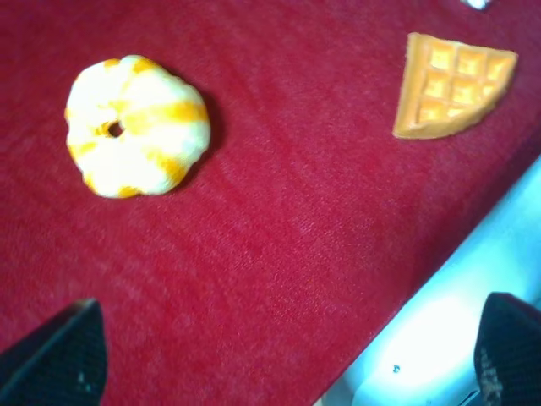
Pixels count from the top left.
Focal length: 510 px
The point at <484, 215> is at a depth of 420 mm.
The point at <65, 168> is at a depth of 412 mm.
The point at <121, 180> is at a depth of 383 mm.
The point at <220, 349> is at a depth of 405 mm.
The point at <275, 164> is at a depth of 418 mm.
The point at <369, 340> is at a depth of 410 mm.
